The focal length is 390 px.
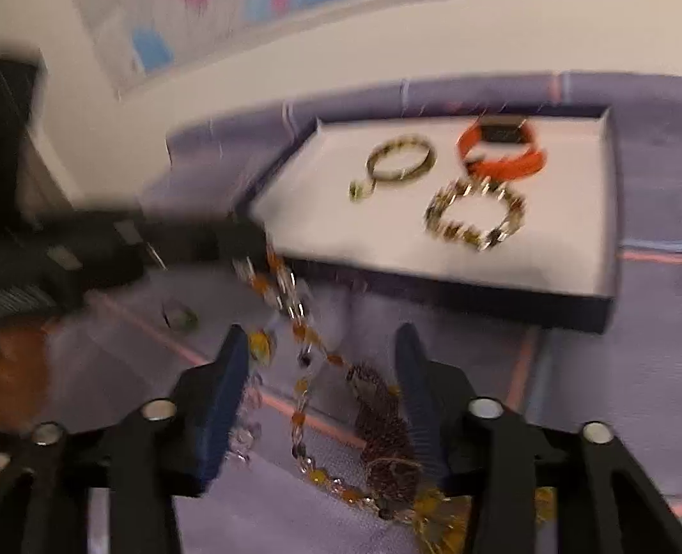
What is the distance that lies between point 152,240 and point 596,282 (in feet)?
0.730

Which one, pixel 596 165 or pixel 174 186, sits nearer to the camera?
pixel 596 165

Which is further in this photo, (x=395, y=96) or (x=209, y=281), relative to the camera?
(x=395, y=96)

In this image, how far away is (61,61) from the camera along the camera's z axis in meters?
0.706

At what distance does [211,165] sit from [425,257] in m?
0.388

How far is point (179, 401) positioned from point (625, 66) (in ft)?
1.368

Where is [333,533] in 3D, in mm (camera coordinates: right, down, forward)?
(-2, 118, 152)

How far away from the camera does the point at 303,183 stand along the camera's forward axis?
14.83 inches

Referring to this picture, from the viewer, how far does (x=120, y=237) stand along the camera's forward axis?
0.114 m

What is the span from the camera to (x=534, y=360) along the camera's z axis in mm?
181

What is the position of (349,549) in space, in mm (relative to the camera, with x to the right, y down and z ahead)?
(6, 122, 144)

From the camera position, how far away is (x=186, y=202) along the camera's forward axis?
0.454 meters

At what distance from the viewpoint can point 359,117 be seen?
1.233 feet

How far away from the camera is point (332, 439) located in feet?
0.624

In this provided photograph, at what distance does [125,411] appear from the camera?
0.801ft

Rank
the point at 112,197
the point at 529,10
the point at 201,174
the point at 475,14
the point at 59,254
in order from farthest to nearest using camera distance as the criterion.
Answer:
the point at 112,197, the point at 201,174, the point at 475,14, the point at 529,10, the point at 59,254

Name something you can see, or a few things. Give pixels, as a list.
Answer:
- beaded necklace [298, 335]

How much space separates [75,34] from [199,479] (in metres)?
0.962
